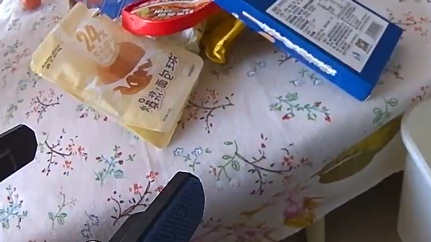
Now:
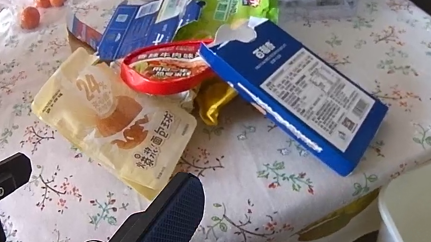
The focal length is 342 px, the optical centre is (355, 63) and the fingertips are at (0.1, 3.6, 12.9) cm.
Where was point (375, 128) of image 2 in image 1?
[391, 50]
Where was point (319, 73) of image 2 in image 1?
out of view
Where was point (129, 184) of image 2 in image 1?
[135, 132]
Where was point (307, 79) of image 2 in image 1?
[315, 4]
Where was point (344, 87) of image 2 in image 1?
[355, 10]
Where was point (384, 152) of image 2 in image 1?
[403, 75]
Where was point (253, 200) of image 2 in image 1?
[267, 134]
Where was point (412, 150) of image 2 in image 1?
out of view
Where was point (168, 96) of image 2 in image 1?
[171, 37]
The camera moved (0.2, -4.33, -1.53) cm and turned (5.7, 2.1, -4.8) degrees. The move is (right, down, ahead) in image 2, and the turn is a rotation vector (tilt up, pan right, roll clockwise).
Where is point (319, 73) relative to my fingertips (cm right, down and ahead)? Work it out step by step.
Match in image 1: out of view, so can't triangulate
Estimated depth ~ 34.4 cm
Right of the camera = (x - centre x) * depth / focal length = (319 - 355) * 34.4 / 342 = -3.6 cm
Down from the camera = (y - centre y) * depth / focal length = (73 - 63) * 34.4 / 342 = 1.0 cm
From the fingertips = (right, down, depth) - fingertips = (-3.6, 1.0, 34.4) - (0.1, 3.6, 12.9) = (-3.7, -2.6, 21.5) cm
Between the fingers? no
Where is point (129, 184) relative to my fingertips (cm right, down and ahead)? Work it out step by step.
Match in image 1: (135, 132)
Lens distortion: too large to triangulate
Estimated depth ~ 24.2 cm
Right of the camera ~ -20.1 cm
Down from the camera ~ 10.8 cm
From the fingertips = (right, down, depth) - fingertips = (-20.1, 10.8, 24.2) - (0.1, 3.6, 12.9) = (-20.2, 7.2, 11.3) cm
Between the fingers? no
